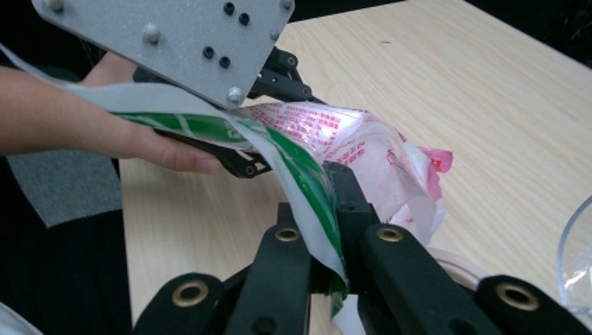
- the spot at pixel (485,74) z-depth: 39.6 centimetres.
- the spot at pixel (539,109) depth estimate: 35.3 centimetres.
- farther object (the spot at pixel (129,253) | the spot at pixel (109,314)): The spot at pixel (109,314).
